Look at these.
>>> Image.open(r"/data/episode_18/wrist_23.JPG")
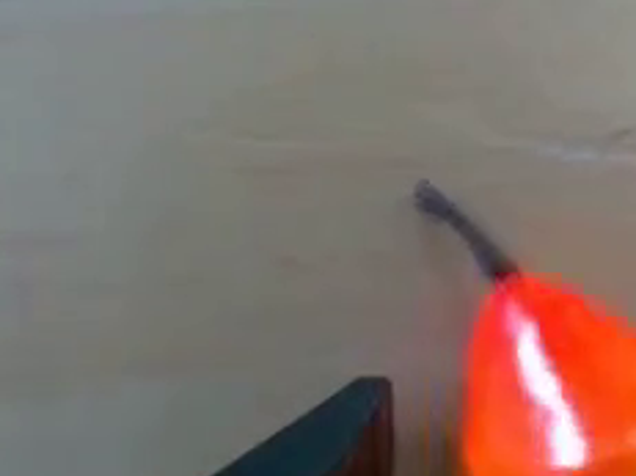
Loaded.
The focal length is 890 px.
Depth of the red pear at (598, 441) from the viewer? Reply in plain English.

Measured from the camera, the red pear at (598, 441) is 3 in away.

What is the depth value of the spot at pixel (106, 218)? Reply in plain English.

The camera is separated from the spot at pixel (106, 218) by 4 in.

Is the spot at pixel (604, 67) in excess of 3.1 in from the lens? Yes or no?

Yes.

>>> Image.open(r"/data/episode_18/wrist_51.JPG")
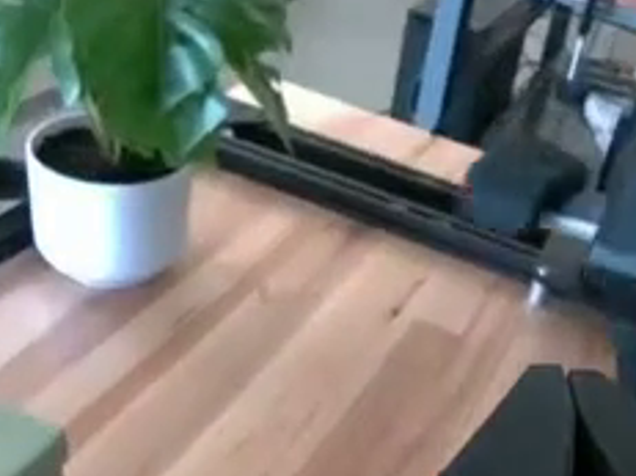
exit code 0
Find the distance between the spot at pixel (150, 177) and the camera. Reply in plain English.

Along the camera's viewing axis, the spot at pixel (150, 177) is 22 in out.

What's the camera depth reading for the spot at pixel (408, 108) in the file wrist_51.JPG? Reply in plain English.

Relative to the camera, the spot at pixel (408, 108) in the file wrist_51.JPG sits at a depth of 83 in.

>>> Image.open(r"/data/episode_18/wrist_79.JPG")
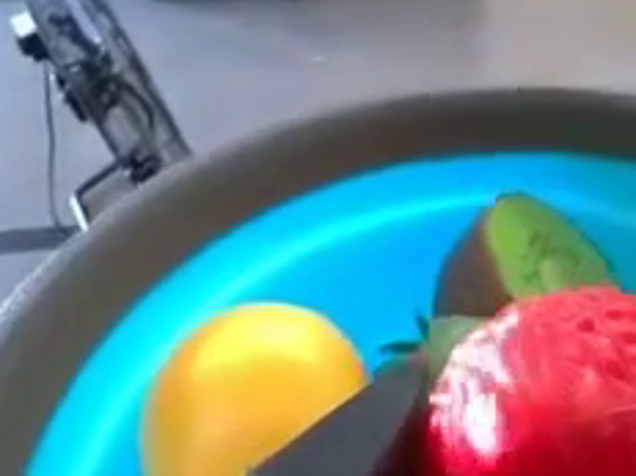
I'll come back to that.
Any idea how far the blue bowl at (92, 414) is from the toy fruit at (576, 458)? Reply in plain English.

Between the blue bowl at (92, 414) and the toy fruit at (576, 458), the distance is 4 in.

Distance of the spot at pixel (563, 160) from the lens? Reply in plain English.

From where the picture was taken, the spot at pixel (563, 160) is about 8 in away.

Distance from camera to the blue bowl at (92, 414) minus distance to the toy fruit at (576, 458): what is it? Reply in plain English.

The front-to-back separation from the toy fruit at (576, 458) back to the blue bowl at (92, 414) is 4 in.

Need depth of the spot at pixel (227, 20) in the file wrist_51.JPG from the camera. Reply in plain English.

Measured from the camera, the spot at pixel (227, 20) in the file wrist_51.JPG is 19 in away.

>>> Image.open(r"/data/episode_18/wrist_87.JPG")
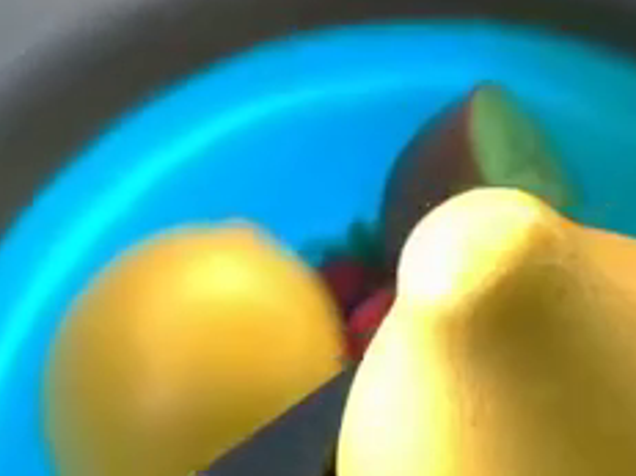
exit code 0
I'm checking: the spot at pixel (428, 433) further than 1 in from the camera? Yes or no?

Yes.

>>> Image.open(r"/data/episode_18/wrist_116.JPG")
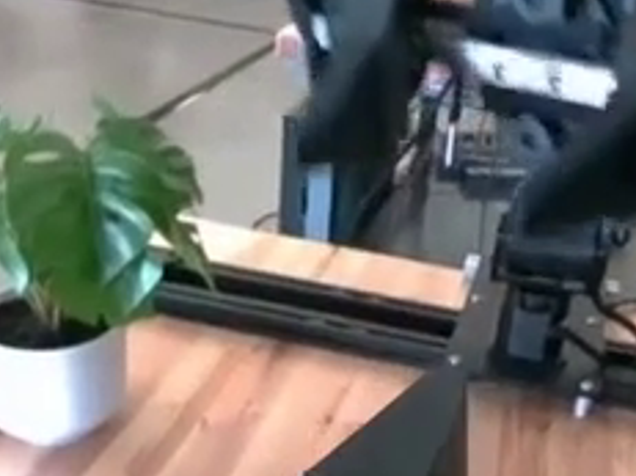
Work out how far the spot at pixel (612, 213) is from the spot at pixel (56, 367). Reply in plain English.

From the spot at pixel (612, 213) to the spot at pixel (56, 367) it is 17 in.

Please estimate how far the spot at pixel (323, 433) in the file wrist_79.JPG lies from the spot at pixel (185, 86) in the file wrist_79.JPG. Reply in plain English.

The actual distance between the spot at pixel (323, 433) in the file wrist_79.JPG and the spot at pixel (185, 86) in the file wrist_79.JPG is close to 92 in.

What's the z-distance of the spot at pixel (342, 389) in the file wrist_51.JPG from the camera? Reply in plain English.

The estimated depth of the spot at pixel (342, 389) in the file wrist_51.JPG from the camera is 21 in.

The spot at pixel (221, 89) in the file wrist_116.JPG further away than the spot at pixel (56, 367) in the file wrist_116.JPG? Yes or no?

Yes.

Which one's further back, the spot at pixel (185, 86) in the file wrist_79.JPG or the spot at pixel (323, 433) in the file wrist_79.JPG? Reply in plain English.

When the spot at pixel (185, 86) in the file wrist_79.JPG and the spot at pixel (323, 433) in the file wrist_79.JPG are compared by camera distance, the farther is the spot at pixel (185, 86) in the file wrist_79.JPG.

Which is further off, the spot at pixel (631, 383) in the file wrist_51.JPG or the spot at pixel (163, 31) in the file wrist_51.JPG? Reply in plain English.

Between the spot at pixel (631, 383) in the file wrist_51.JPG and the spot at pixel (163, 31) in the file wrist_51.JPG, the greater distance from the camera belongs to the spot at pixel (163, 31) in the file wrist_51.JPG.

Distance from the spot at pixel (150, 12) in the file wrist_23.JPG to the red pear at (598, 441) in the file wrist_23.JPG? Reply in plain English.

From the red pear at (598, 441) in the file wrist_23.JPG to the spot at pixel (150, 12) in the file wrist_23.JPG it is 3 in.

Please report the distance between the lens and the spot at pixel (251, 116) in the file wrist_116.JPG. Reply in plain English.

The spot at pixel (251, 116) in the file wrist_116.JPG appears at a camera distance of 151 in.

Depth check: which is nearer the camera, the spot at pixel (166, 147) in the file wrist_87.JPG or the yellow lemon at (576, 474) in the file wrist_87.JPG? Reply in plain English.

Checking the spot at pixel (166, 147) in the file wrist_87.JPG against the yellow lemon at (576, 474) in the file wrist_87.JPG, the one with less depth is the yellow lemon at (576, 474) in the file wrist_87.JPG.

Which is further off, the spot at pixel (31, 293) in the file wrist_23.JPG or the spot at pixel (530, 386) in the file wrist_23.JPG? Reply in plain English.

Ranking the spot at pixel (31, 293) in the file wrist_23.JPG and the spot at pixel (530, 386) in the file wrist_23.JPG by depth, the farther comes out as the spot at pixel (31, 293) in the file wrist_23.JPG.

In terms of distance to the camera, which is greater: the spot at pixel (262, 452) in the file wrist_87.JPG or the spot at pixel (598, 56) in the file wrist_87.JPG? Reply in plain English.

Checking the spot at pixel (262, 452) in the file wrist_87.JPG against the spot at pixel (598, 56) in the file wrist_87.JPG, the farther from the camera turns out to be the spot at pixel (598, 56) in the file wrist_87.JPG.

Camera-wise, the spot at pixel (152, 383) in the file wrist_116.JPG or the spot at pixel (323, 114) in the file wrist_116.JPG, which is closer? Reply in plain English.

Of the spot at pixel (152, 383) in the file wrist_116.JPG and the spot at pixel (323, 114) in the file wrist_116.JPG, the lower depth value goes to the spot at pixel (323, 114) in the file wrist_116.JPG.

